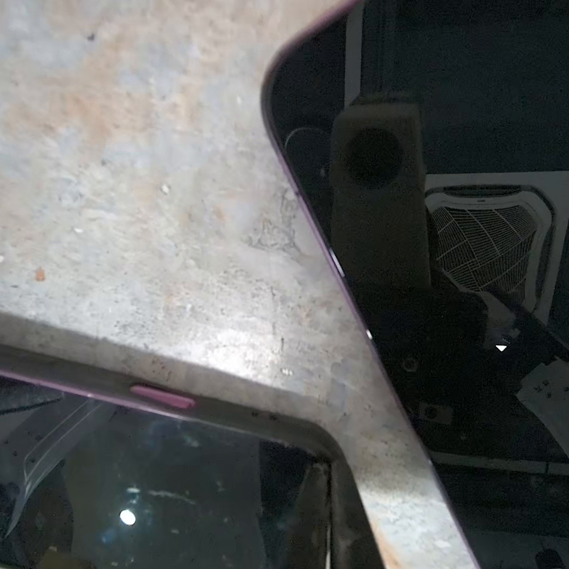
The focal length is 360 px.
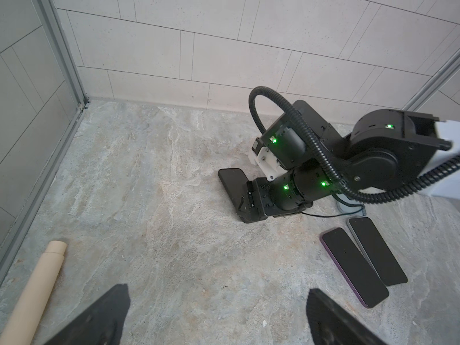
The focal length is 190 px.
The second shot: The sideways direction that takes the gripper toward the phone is right.
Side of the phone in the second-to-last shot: left.
